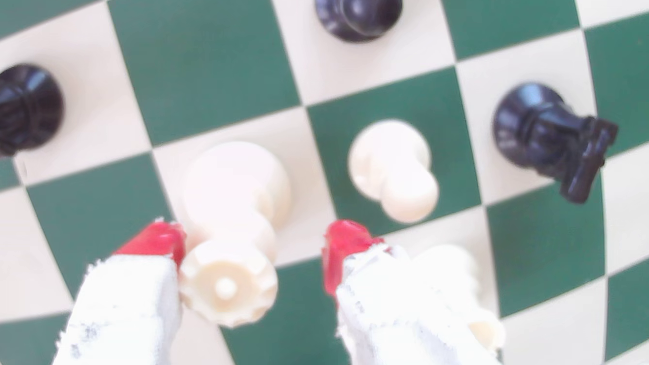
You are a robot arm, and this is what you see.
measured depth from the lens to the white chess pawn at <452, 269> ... 13.8 cm
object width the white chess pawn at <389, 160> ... 1.9 cm
